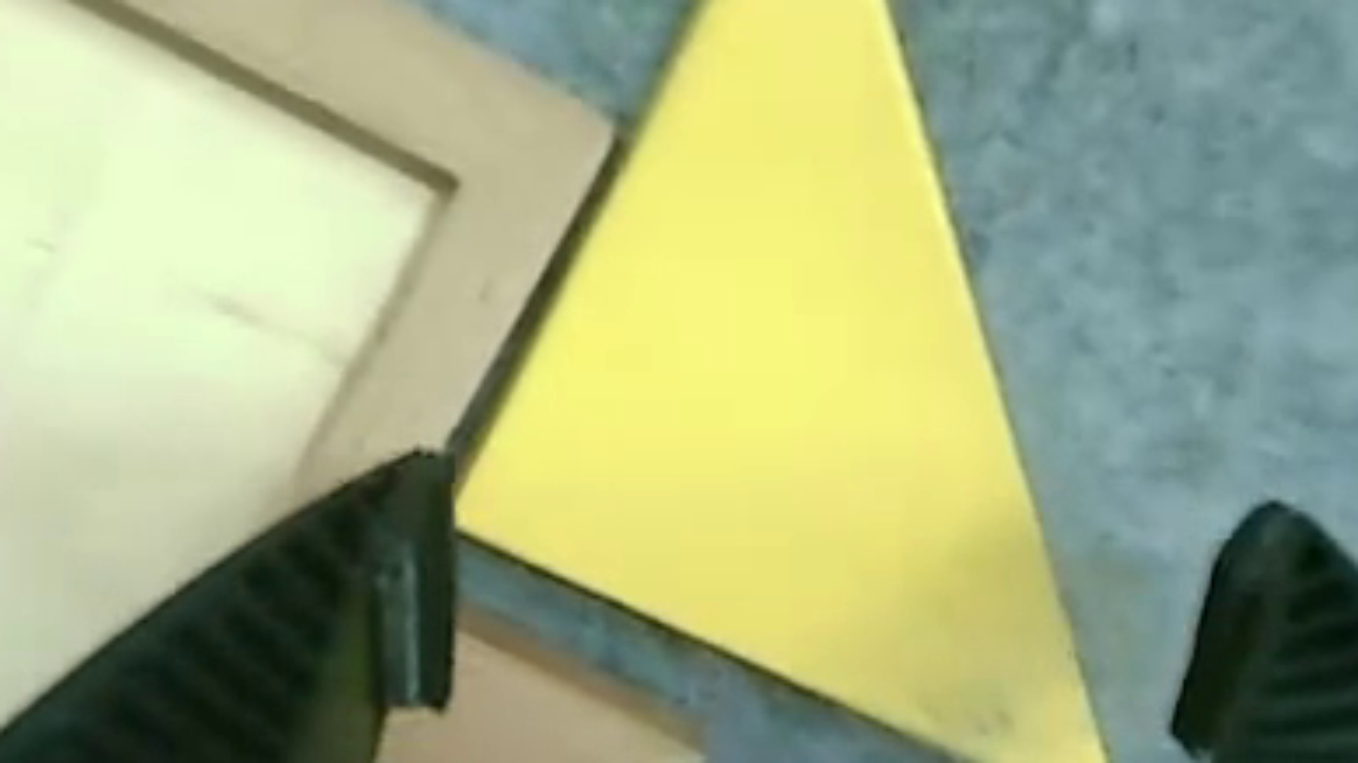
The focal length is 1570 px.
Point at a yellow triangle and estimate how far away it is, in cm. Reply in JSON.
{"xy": [757, 446], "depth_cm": 13.6}
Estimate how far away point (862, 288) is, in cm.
13.3
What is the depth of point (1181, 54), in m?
0.14
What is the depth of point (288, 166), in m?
0.13
